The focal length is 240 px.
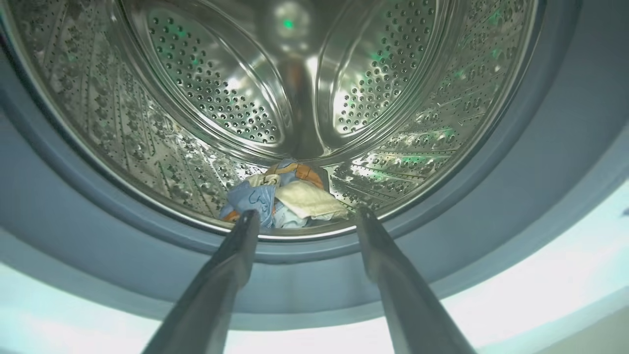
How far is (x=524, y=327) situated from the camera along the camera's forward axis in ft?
0.534

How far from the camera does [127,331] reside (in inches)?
5.94

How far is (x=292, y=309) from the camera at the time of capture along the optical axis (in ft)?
0.593

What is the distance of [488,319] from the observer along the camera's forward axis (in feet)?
0.526

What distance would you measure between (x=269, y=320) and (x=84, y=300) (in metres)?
0.114

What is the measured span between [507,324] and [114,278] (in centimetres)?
26.8

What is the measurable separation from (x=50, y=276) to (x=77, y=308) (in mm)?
25

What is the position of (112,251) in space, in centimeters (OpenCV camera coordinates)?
(-13.9, 5.6, 16.4)

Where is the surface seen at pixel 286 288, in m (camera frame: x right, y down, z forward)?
(-0.021, 0.093, 0.192)

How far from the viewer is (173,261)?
18.7 cm

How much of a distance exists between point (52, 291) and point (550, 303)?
296 millimetres

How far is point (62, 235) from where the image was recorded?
14.1 centimetres

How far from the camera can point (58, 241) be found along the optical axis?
0.137m

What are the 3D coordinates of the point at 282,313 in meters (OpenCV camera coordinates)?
(-0.023, 0.105, 0.178)

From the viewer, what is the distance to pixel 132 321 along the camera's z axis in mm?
150

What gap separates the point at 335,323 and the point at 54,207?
0.200 metres

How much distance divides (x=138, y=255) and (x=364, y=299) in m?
0.171

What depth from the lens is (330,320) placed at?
175mm
